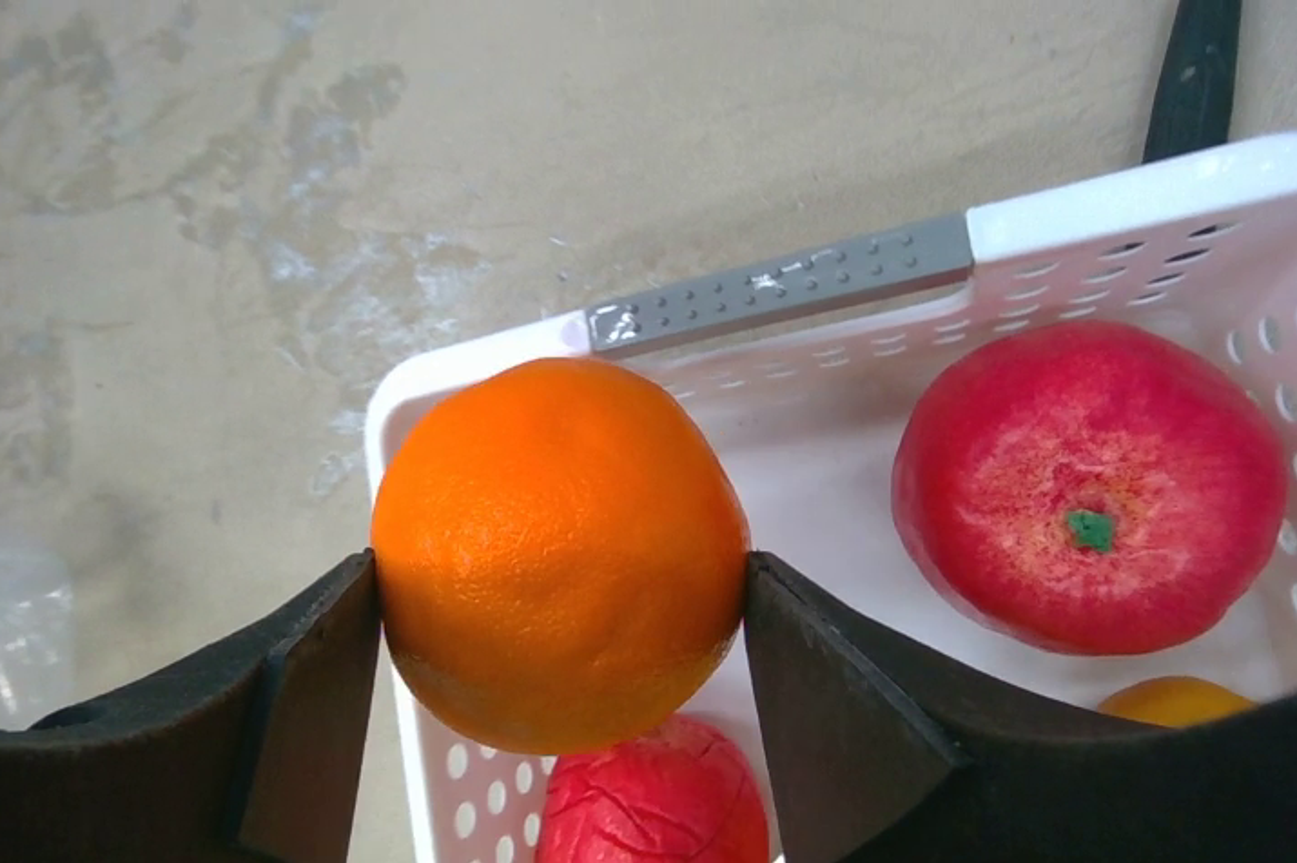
(1) Between the red fruit at pixel (1091,470) and the orange fruit at pixel (557,535), which has the smaller pixel column number, counting from the image's left edge: the red fruit at pixel (1091,470) or the orange fruit at pixel (557,535)?
Solution: the orange fruit
(2) Suppose the orange fruit at pixel (557,535) is dragged straight away from the red fruit at pixel (1091,470). Which way does it move in the camera's view, right or left?
Solution: left
(3) Imagine arms parked at each side of the frame. Which arm, left or right, would need to stretch more to reach the white basket at pixel (1178,245)?
Solution: left
